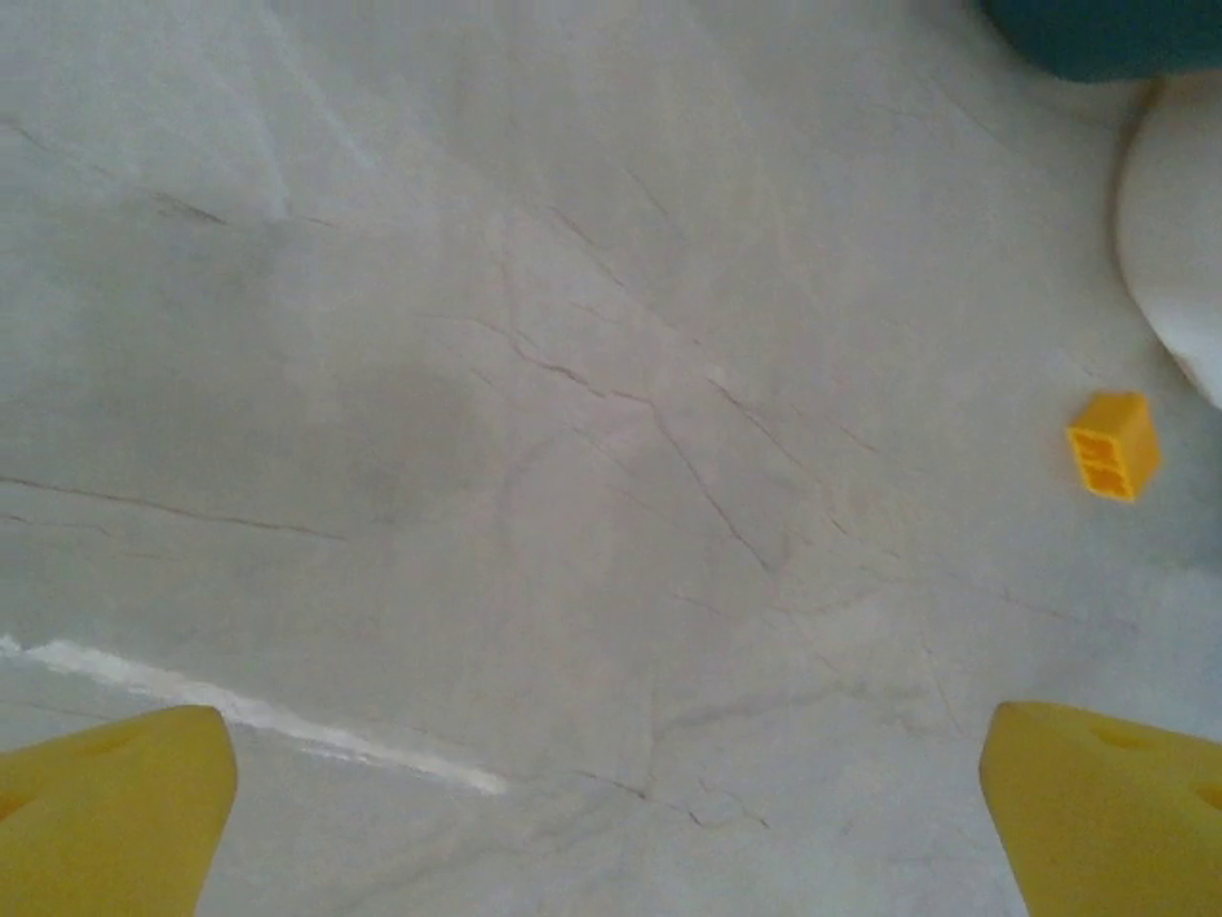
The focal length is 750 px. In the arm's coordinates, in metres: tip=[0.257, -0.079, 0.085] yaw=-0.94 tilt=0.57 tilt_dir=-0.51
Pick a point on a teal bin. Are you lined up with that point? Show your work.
Teal bin: at (1083, 39)
Where the gripper would land: (427, 569)
Gap right in the picture ≈ 0.153 m
Gap up in the picture ≈ 0.111 m
Picture right, in the arm's axes = (cos(yaw), sin(yaw)) = (cos(-0.94), sin(-0.94)) = (0.590, -0.808)
Picture up, in the arm's axes = (-sin(yaw), cos(yaw)) = (0.808, 0.590)
Move = gap right · picture right + gap up · picture up = 0.153 · (0.590, -0.808) + 0.111 · (0.808, 0.590) = (0.180, -0.058) m
Goal = tip + move = (0.257, -0.079) + (0.180, -0.058) = (0.437, -0.137) m
Length of the move = √(0.180² + (-0.058)²) = 0.189 m
Lined up (within 0.02 m)? 0.189 ≥ 0.02, so no
